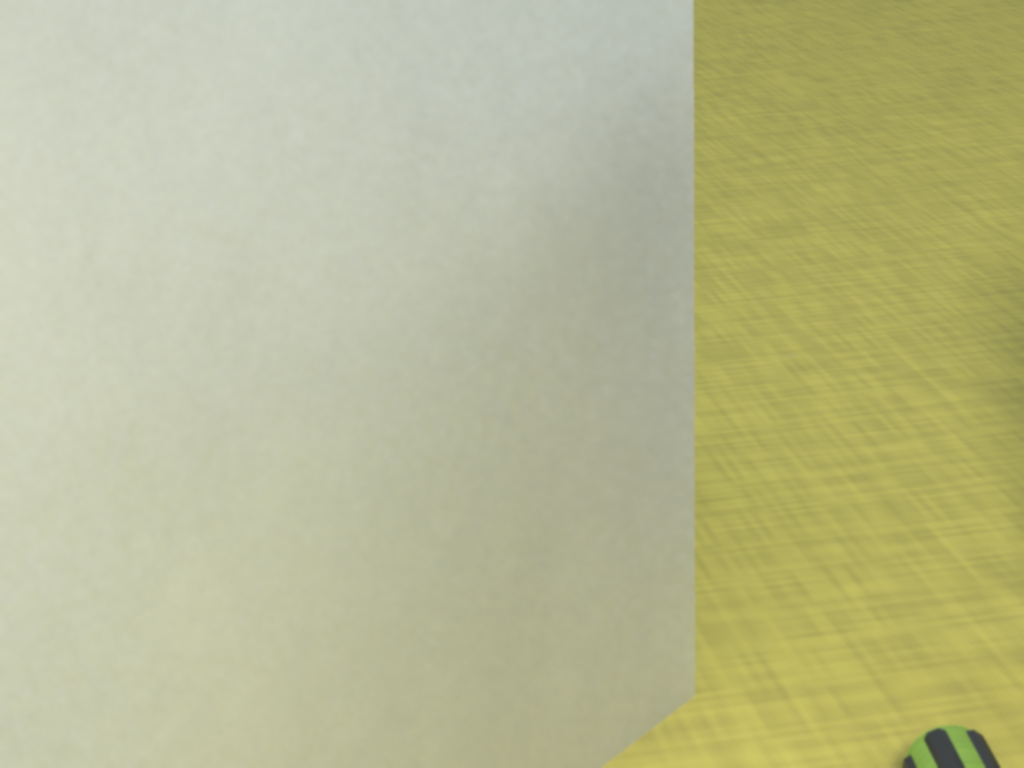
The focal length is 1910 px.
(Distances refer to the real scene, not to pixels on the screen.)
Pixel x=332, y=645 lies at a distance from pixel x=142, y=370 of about 3.2 inches.
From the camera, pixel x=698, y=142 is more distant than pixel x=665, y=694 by 21.8 inches.
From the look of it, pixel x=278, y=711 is 14.4 inches from the camera.
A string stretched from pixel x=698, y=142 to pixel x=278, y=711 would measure 28.0 inches.
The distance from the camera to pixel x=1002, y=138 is 40.1 inches.
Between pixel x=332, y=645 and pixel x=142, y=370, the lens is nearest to pixel x=142, y=370.
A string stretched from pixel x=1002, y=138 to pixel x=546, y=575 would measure 26.2 inches.
